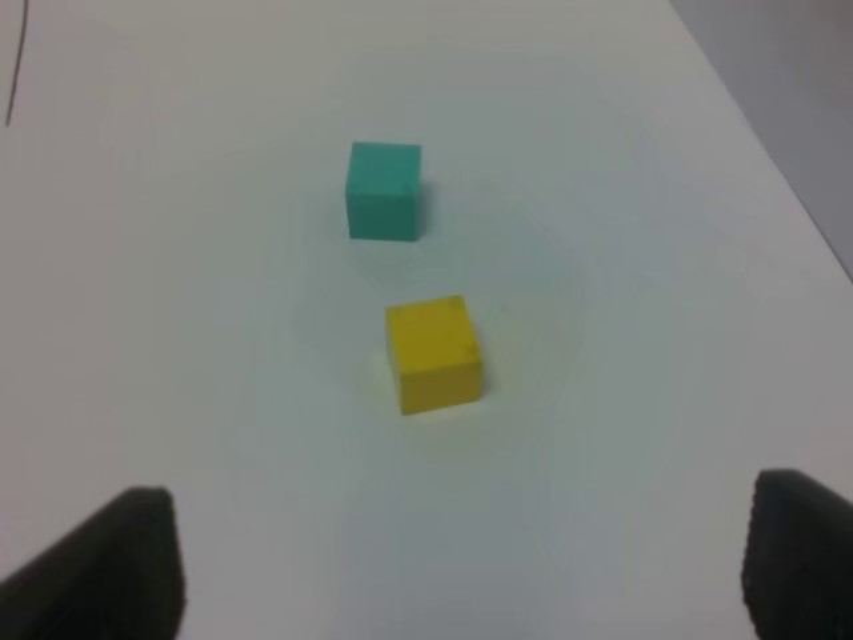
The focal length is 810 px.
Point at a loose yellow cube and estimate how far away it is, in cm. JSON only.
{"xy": [433, 352], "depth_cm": 39.6}
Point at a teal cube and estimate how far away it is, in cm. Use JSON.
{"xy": [384, 191], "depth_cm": 47.0}
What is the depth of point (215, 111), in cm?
57.1
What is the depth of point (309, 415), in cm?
41.7
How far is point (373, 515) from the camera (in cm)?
38.3
